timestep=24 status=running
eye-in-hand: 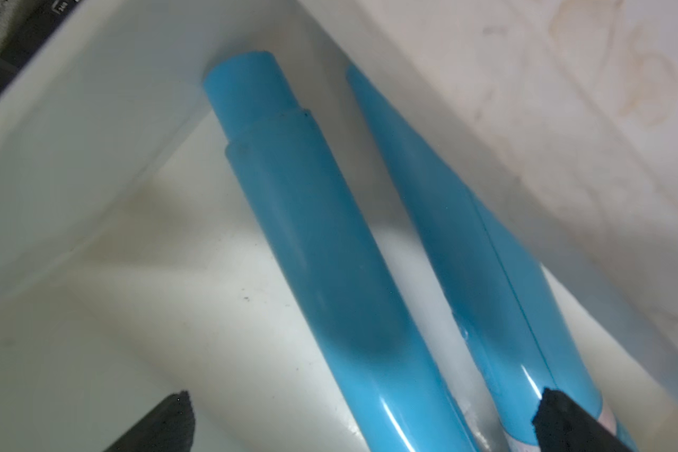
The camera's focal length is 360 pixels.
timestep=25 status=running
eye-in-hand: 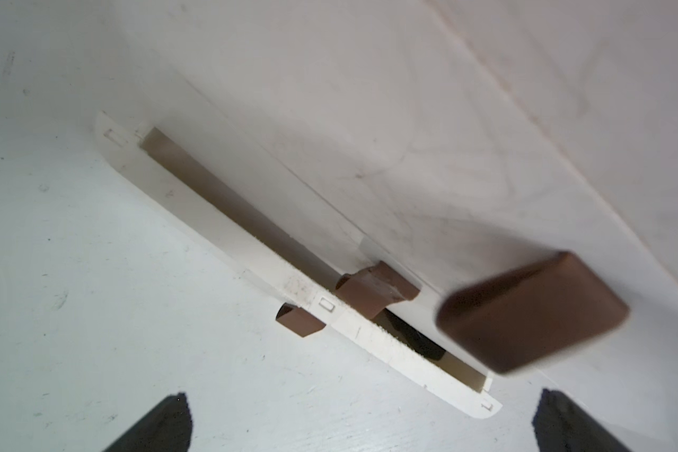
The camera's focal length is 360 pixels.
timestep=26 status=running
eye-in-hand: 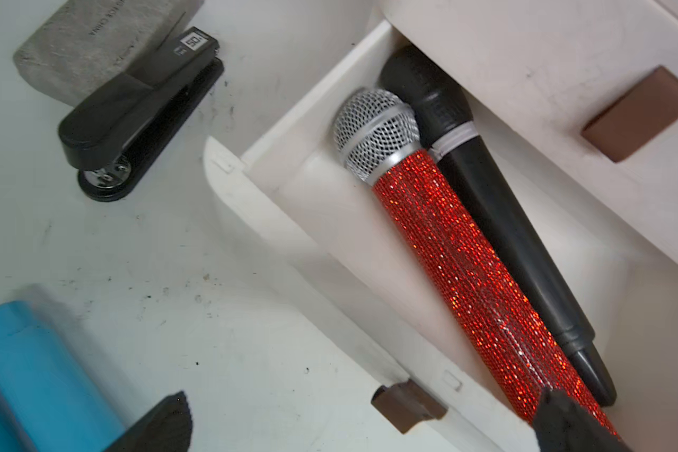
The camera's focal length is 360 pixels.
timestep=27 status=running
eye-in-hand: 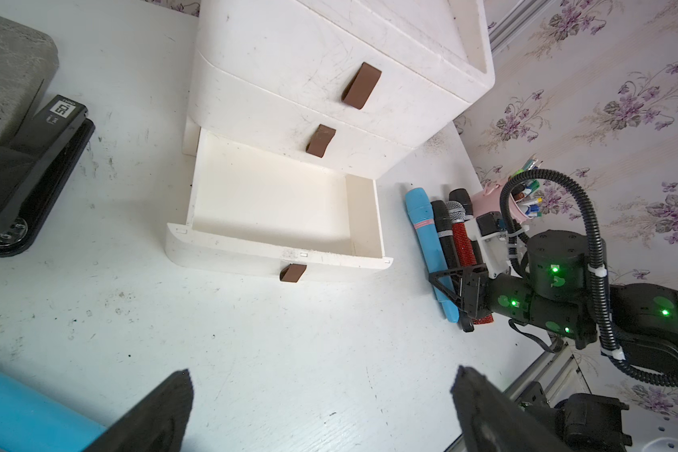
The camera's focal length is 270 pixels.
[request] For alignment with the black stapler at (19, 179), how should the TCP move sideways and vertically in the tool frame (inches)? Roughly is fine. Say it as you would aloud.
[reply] Left ten inches, up one inch
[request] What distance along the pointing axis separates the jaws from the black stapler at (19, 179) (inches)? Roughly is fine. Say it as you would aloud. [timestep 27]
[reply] Six inches
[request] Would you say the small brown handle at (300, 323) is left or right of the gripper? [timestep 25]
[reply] Left
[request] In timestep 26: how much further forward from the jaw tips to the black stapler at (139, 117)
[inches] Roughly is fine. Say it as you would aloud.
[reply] Seven inches
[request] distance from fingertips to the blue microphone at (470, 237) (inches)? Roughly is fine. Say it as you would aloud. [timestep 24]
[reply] Two inches
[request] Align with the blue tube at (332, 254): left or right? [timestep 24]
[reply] Left
